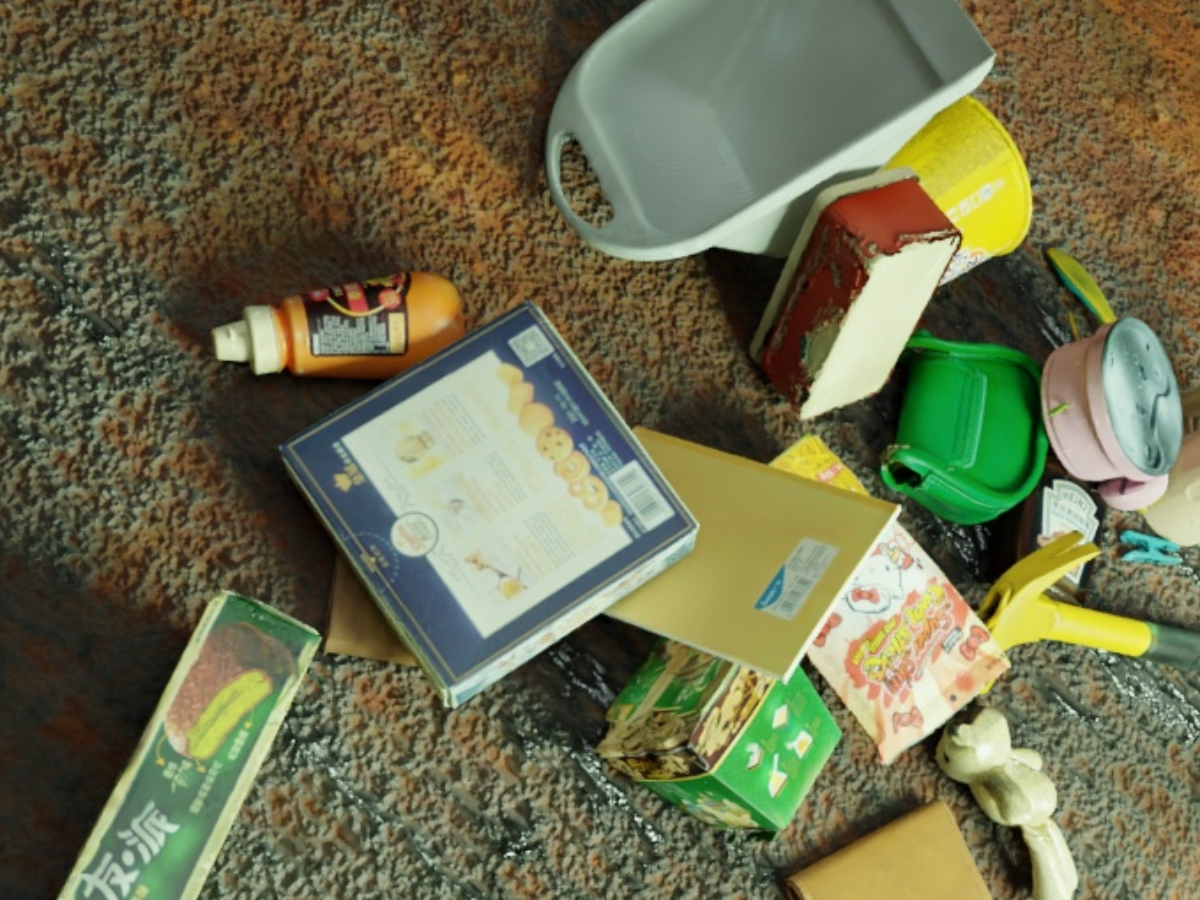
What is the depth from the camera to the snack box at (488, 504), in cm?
97.1
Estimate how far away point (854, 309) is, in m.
1.05
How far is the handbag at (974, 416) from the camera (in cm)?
117.5
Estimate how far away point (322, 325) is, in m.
0.96
